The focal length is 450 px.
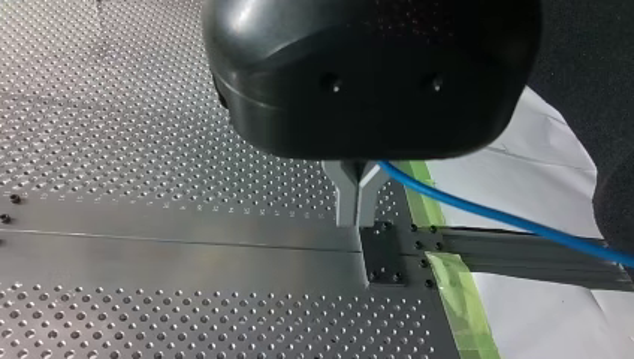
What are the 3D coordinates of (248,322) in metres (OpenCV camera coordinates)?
(-0.079, 0.138, 0.490)

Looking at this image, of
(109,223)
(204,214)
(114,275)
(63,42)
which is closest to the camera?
(114,275)

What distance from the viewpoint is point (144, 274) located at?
0.502m

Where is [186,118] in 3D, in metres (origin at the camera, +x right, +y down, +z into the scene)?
(-0.207, -0.114, 0.693)

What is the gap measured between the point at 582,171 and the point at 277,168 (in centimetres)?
57.2

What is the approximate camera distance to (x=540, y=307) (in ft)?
1.923

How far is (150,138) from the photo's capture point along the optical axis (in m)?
0.649

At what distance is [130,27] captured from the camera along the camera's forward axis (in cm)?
83.1

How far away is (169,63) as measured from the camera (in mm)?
782

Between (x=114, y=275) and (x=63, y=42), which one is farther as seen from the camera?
(x=63, y=42)

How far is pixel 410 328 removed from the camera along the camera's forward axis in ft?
1.722

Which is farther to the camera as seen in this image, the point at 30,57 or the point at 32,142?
the point at 30,57

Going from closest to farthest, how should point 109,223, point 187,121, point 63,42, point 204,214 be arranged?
point 109,223, point 204,214, point 187,121, point 63,42

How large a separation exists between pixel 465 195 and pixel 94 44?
66.3cm

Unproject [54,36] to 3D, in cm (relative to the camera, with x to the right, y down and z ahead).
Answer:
(-44.9, -26.4, 76.4)

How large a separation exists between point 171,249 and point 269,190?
157 mm

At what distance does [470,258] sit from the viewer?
631 millimetres

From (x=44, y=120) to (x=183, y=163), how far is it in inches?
7.90

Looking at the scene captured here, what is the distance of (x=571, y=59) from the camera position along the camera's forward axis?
0.919m

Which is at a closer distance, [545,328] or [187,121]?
[545,328]

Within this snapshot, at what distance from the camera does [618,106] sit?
2.744 feet

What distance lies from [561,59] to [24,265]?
0.994 meters

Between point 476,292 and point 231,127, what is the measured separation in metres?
0.424
